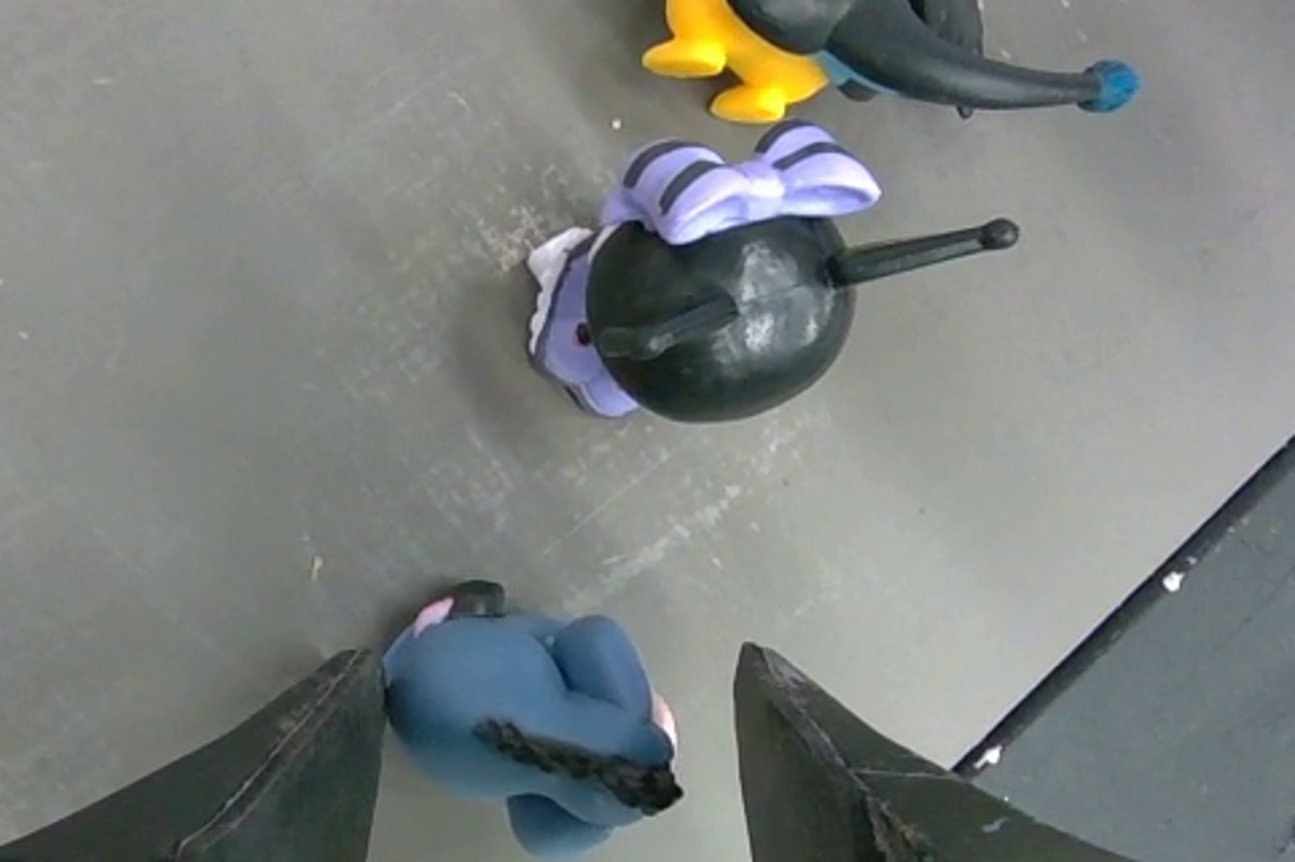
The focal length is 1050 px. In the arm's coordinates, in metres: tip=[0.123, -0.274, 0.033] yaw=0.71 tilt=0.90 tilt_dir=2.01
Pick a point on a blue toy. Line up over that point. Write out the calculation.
Blue toy: at (530, 712)
Spot straight below the gripper: (555, 676)
Error right in the image ~ -0.007 m
Error up in the image ~ -0.002 m
Image right, in the arm's axes = (cos(yaw), sin(yaw)) = (cos(0.71), sin(0.71)) = (0.758, 0.652)
Image up, in the arm's axes = (-sin(yaw), cos(yaw)) = (-0.652, 0.758)
Move = error right * image right + error up * image up = -0.007 * (0.758, 0.652) + (-0.002) * (-0.652, 0.758) = (-0.004, -0.006) m
Goal = tip + move = (0.123, -0.274) + (-0.004, -0.006) = (0.119, -0.280) m
Distance to move = sqrt((-0.004)**2 + (-0.006)**2) = 0.007 m
Lined up to begin with (within 0.02 m)? 0.007 < 0.02, so yes
